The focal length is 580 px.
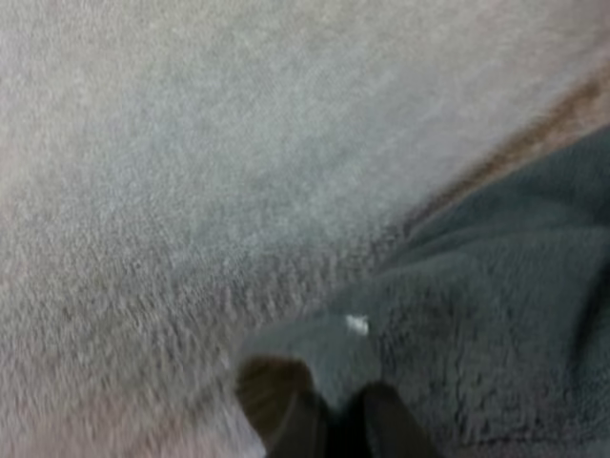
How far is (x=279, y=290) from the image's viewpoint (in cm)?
32.8

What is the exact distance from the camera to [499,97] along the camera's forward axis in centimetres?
34.2

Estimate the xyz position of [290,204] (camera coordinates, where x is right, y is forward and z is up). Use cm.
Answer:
(-1.5, 33.1, 2.0)

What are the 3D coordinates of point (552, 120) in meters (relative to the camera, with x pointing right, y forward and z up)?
(0.141, 0.350, 0.071)

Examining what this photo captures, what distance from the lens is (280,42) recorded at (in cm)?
33.8

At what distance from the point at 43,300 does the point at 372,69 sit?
0.737ft

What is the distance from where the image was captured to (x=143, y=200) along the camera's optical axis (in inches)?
12.91

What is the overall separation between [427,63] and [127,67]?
0.172m

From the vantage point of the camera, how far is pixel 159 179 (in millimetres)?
329

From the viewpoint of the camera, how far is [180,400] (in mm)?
317

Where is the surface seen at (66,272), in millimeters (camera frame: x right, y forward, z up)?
(-137, 321, -18)

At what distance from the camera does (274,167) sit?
33.2 centimetres

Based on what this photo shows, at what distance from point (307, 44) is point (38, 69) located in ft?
0.498

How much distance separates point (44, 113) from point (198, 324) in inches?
5.75

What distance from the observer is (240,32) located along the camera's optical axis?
1.107 ft

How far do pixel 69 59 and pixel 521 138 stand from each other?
26.5 centimetres

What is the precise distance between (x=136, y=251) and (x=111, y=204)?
30mm

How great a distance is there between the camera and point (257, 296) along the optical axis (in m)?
0.327
